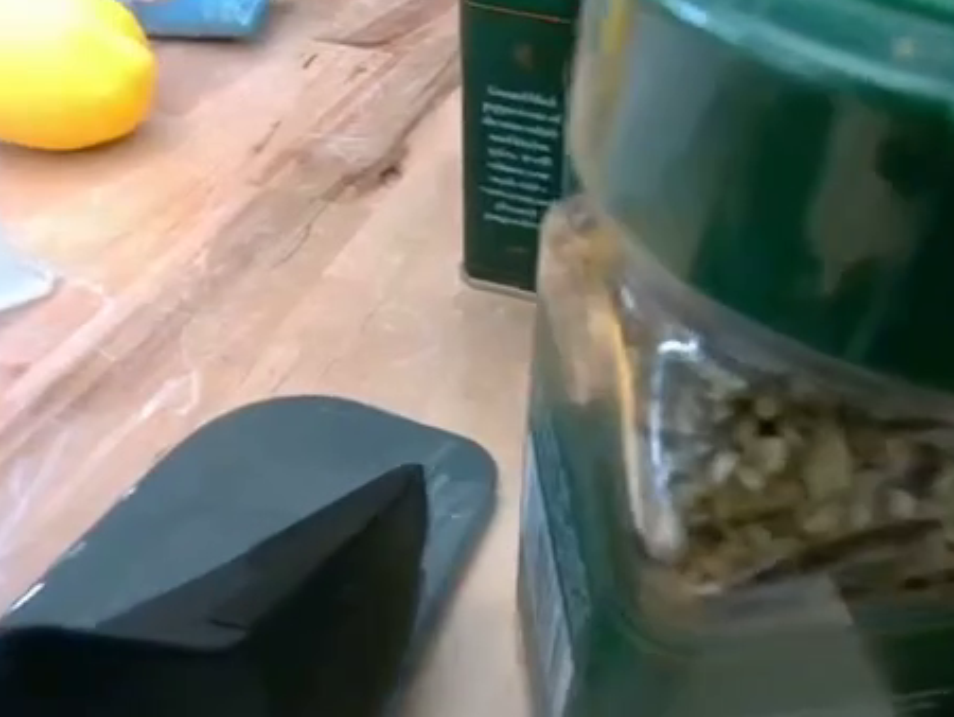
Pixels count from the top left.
How far apart are the jaw tips and the green-lidded jar seen at (x=872, y=440)?
0.059m
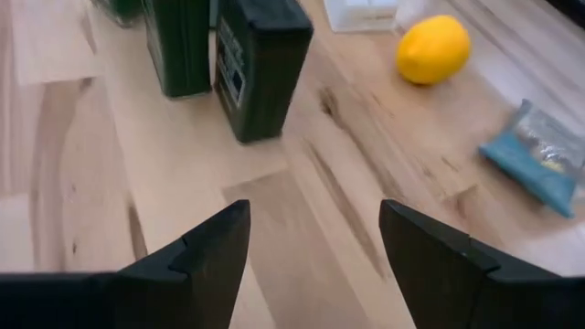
How far apart are the jaw tips and the packet seen at (x=537, y=151)?
0.200m
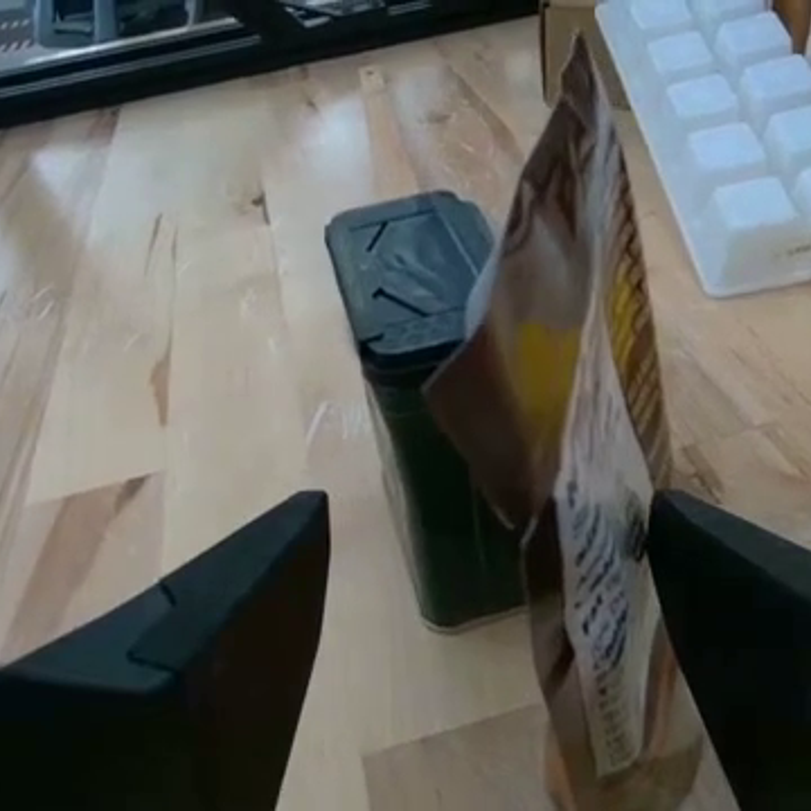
How far apart are the jaw tips and the black lid?
0.063m
